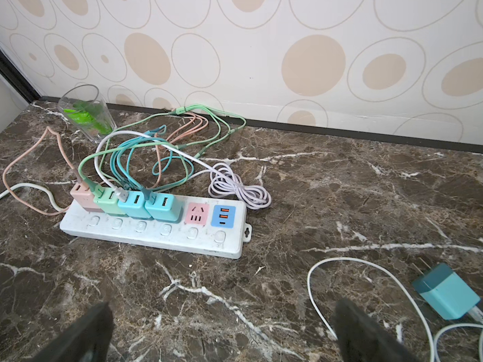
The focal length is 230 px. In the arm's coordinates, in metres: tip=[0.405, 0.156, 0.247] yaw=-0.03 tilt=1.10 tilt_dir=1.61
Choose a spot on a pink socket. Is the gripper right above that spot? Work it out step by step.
Pink socket: pixel (196, 213)
Spot straight below the gripper: (248, 346)
Offset right in the picture ≈ -0.070 m
Offset up in the picture ≈ 0.157 m
Picture right, in the arm's axes = (cos(yaw), sin(yaw)) = (cos(-0.03), sin(-0.03)) = (1.000, -0.030)
Picture up, in the arm's axes = (-sin(yaw), cos(yaw)) = (0.030, 1.000)
Move = offset right × picture right + offset up × picture up = -0.070 × (1.000, -0.030) + 0.157 × (0.030, 1.000) = (-0.065, 0.159) m
Target = tip + move = (0.405, 0.156) + (-0.065, 0.159) = (0.340, 0.315) m
Length of the move = √((-0.065)² + 0.159²) = 0.172 m
Lined up (within 0.02 m)? 0.172 ≥ 0.02, so no
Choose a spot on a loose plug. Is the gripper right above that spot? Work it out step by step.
Loose plug: pixel (446, 292)
Spot straight below the gripper: (248, 346)
Offset right in the picture ≈ 0.231 m
Offset up in the picture ≈ 0.048 m
Picture right, in the arm's axes = (cos(yaw), sin(yaw)) = (cos(-0.03), sin(-0.03)) = (1.000, -0.030)
Picture up, in the arm's axes = (-sin(yaw), cos(yaw)) = (0.030, 1.000)
Move = offset right × picture right + offset up × picture up = 0.231 × (1.000, -0.030) + 0.048 × (0.030, 1.000) = (0.232, 0.041) m
Target = tip + move = (0.405, 0.156) + (0.232, 0.041) = (0.637, 0.197) m
Length of the move = √(0.232² + 0.041²) = 0.236 m
Lined up (within 0.02 m)? 0.236 ≥ 0.02, so no
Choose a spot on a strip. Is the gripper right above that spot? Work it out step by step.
Strip: pixel (151, 232)
Spot straight below the gripper: (248, 346)
Offset right in the picture ≈ -0.136 m
Offset up in the picture ≈ 0.131 m
Picture right, in the arm's axes = (cos(yaw), sin(yaw)) = (cos(-0.03), sin(-0.03)) = (1.000, -0.030)
Picture up, in the arm's axes = (-sin(yaw), cos(yaw)) = (0.030, 1.000)
Move = offset right × picture right + offset up × picture up = -0.136 × (1.000, -0.030) + 0.131 × (0.030, 1.000) = (-0.132, 0.135) m
Target = tip + move = (0.405, 0.156) + (-0.132, 0.135) = (0.273, 0.291) m
Length of the move = √((-0.132)² + 0.135²) = 0.189 m
Lined up (within 0.02 m)? 0.189 ≥ 0.02, so no
